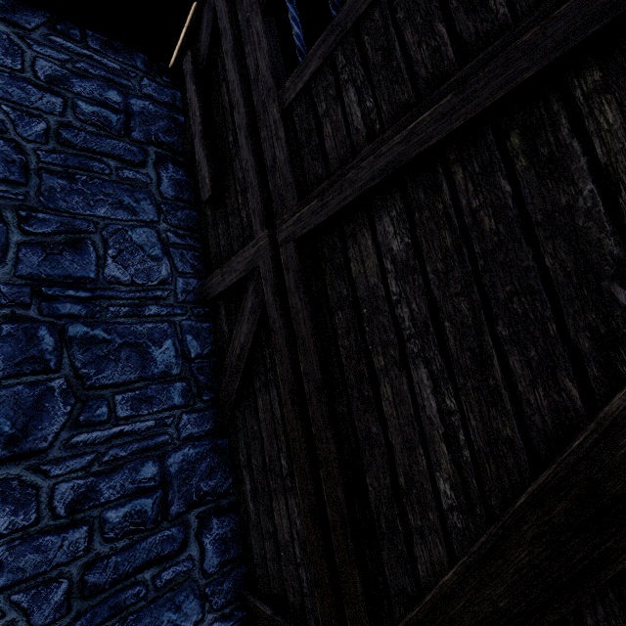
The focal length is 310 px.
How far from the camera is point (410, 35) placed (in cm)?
152

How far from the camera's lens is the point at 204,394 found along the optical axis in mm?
3082

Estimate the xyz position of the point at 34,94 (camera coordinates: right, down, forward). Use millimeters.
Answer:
(-2478, -1947, 2787)

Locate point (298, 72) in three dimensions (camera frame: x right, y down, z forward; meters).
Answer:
(-0.10, -1.61, 2.10)

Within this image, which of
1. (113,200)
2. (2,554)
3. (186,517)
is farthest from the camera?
(113,200)

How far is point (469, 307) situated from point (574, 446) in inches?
24.0

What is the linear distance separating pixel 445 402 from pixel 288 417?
115 cm

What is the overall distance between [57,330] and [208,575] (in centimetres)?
242

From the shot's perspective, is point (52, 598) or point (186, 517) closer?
point (52, 598)

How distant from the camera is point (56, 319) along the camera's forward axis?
2477mm

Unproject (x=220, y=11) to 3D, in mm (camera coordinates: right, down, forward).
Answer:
(-835, -2726, 2828)

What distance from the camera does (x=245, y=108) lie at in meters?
2.57

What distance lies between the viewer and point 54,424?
2312 millimetres

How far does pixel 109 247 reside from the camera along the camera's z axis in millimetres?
2859

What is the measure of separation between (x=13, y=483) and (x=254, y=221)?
2.46 metres

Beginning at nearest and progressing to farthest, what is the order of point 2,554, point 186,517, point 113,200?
point 2,554 < point 186,517 < point 113,200

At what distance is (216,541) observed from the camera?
282 centimetres

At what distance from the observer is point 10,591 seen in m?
1.98

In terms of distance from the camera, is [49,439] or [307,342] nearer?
[307,342]

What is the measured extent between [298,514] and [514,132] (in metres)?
2.61

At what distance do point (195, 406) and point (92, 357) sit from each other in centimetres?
96

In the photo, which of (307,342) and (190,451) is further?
(190,451)

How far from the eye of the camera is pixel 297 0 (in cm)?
341
